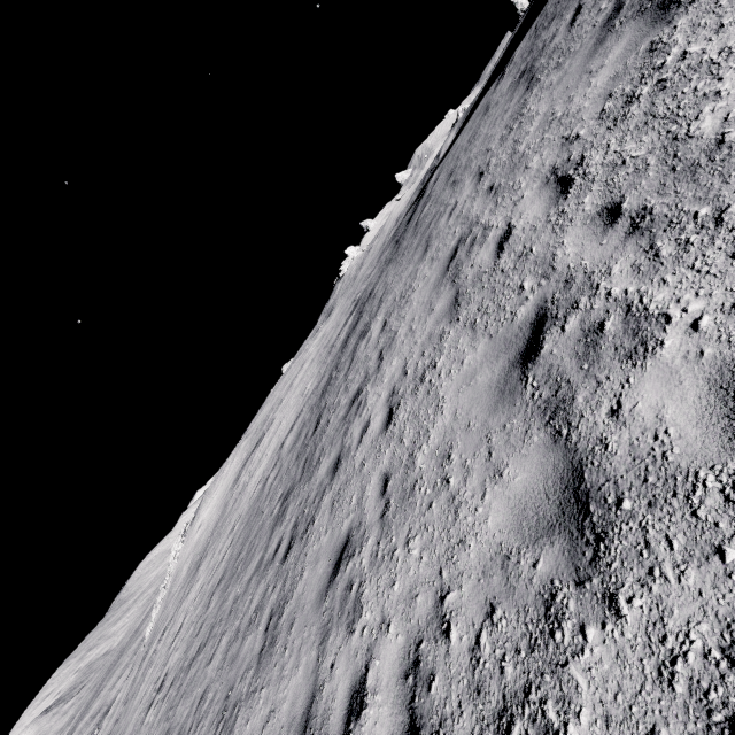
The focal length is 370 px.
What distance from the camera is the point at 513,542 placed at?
277cm

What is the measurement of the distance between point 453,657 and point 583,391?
226 centimetres

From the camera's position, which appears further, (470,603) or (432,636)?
(432,636)

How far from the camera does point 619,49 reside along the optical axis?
4906mm

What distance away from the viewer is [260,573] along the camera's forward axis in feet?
30.2

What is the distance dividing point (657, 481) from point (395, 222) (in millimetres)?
28909

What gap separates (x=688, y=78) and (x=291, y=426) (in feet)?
53.7

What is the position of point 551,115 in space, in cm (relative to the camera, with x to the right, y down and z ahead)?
(302, -413, 602)

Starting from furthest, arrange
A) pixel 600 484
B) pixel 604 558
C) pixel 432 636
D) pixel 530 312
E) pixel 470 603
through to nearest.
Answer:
1. pixel 530 312
2. pixel 432 636
3. pixel 470 603
4. pixel 600 484
5. pixel 604 558

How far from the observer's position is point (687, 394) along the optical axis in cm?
214

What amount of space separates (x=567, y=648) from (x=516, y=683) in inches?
17.7

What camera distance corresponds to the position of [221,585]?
13562 mm

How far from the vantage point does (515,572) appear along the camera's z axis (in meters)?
2.64

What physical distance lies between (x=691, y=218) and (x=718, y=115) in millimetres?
1012

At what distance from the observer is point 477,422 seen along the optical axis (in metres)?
3.92

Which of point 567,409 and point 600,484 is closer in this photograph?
point 600,484

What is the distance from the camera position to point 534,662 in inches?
87.6

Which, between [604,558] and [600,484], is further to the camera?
[600,484]

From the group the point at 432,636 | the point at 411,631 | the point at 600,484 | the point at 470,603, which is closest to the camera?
the point at 600,484

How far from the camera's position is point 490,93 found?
12500 mm

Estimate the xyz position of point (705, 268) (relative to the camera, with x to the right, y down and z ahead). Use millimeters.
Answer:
(2209, -649, 2400)

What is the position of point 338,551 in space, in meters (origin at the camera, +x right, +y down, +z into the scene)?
(-0.44, 2.80, 5.58)

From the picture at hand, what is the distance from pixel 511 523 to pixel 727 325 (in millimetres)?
1897
